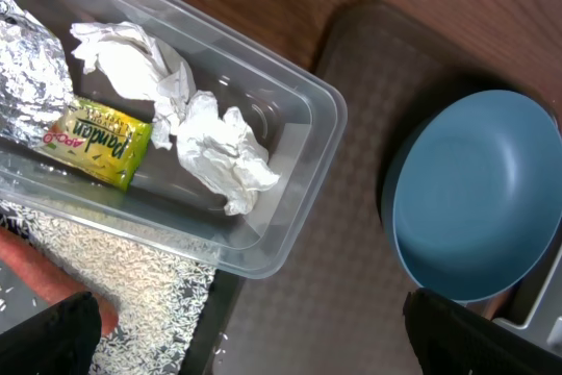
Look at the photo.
<question>Estimate how far the light blue cup sits to the left or right of the gripper tips.</question>
<answer>Right: 24.5 cm</answer>
<question>my fingertips and the foil wrapper seen at (20, 95): how far apart?</question>
<answer>Roughly 24.0 cm</answer>
<question>Forward distance along the approach axis, fingertips to the light blue cup?</question>
<answer>Roughly 25.6 cm</answer>
